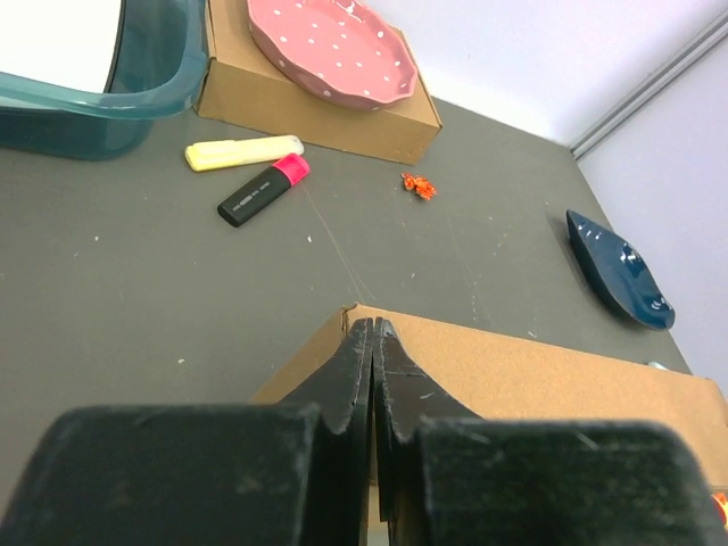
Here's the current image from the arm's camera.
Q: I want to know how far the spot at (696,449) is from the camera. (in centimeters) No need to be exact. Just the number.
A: 22
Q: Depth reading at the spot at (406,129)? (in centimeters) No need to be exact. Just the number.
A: 49
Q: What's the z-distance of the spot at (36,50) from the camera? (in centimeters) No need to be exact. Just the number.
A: 30
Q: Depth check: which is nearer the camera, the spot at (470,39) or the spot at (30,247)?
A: spot at (30,247)
